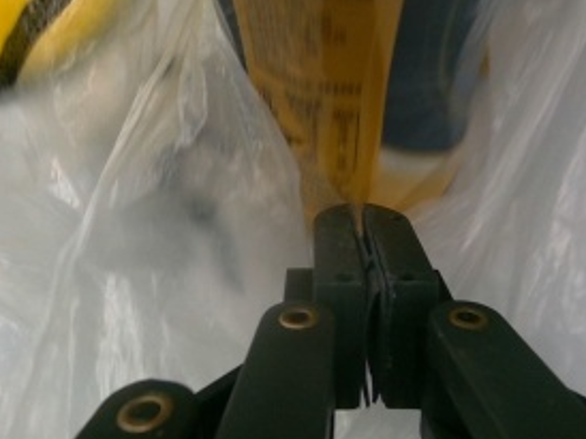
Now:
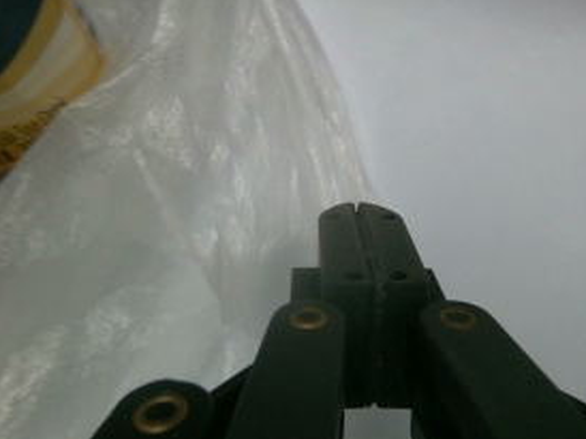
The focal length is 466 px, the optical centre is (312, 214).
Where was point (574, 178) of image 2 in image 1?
out of view
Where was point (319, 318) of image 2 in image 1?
on the gripper
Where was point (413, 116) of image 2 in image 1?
out of view
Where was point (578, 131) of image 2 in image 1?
out of view
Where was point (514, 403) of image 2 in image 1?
on the gripper
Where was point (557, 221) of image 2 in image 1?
out of view
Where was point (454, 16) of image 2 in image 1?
out of view
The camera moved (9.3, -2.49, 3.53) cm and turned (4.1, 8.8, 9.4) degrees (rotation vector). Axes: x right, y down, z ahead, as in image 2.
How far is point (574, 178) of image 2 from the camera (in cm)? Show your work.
Same point in image 1: out of view, so can't triangulate
Depth by eye ≈ 12.5 cm
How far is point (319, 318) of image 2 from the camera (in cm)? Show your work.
Same point in image 1: it moves with the camera, so can't triangulate
Depth by eye ≈ 6.8 cm
